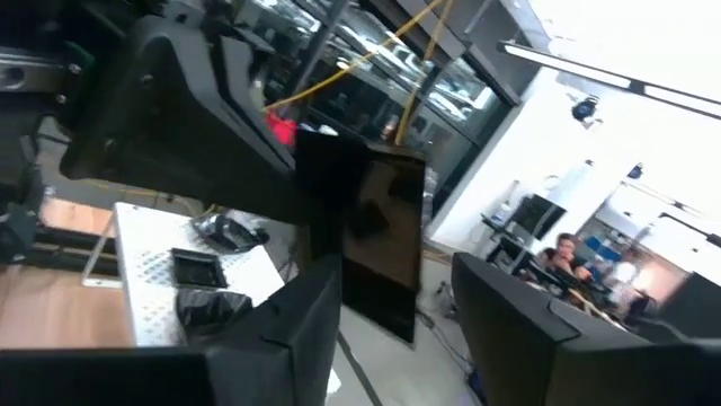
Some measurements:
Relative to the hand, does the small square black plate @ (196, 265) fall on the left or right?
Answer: left
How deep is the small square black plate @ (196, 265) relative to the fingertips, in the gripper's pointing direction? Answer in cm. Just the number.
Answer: 29.7
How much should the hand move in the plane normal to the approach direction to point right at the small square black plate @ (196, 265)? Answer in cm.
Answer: left 22.3, then down 17.6
